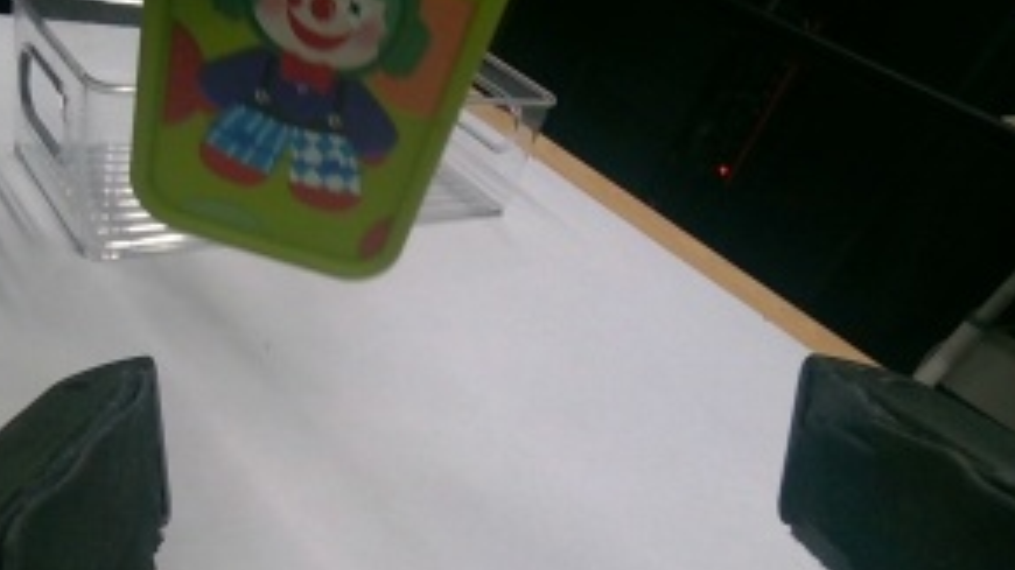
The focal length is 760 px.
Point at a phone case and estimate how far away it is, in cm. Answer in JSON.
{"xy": [313, 40], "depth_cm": 16.8}
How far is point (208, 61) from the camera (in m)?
0.173
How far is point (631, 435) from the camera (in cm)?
32.3
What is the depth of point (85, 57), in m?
0.350
